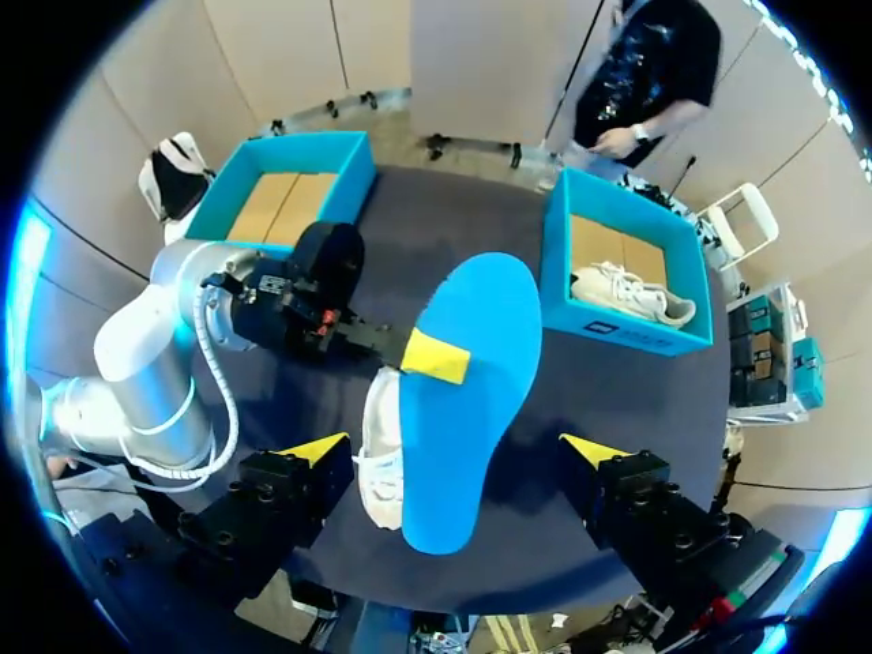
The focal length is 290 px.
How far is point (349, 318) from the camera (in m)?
0.178
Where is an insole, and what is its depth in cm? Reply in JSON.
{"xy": [485, 312], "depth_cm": 19.7}
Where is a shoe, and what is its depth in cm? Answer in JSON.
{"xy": [379, 480], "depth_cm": 36.7}
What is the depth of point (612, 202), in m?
0.516
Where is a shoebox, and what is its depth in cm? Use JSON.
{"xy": [586, 196], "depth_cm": 52.6}
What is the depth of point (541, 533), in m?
0.446
